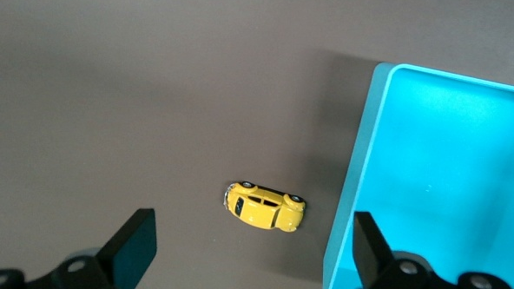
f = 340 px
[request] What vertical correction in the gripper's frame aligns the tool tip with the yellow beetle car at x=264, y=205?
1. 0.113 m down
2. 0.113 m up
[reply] 1. 0.113 m down
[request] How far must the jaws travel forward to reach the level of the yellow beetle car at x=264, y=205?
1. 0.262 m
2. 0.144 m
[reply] 1. 0.262 m
